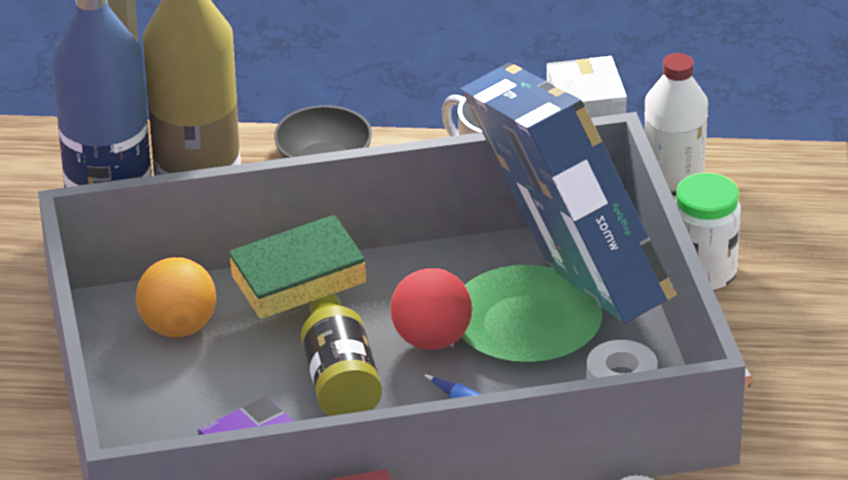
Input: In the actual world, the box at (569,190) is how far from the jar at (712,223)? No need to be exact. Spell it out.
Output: One foot
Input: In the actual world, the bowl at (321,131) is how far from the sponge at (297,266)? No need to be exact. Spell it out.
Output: One foot
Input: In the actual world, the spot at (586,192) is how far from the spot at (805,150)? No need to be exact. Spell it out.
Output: Two feet
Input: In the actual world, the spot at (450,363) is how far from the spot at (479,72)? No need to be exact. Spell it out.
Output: Five feet
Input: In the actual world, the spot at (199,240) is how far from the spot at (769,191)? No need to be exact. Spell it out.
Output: Two feet
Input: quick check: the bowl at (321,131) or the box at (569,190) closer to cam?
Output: The box
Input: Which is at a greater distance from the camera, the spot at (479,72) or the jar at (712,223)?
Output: The spot at (479,72)
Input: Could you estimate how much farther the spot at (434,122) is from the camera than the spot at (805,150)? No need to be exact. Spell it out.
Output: Four feet
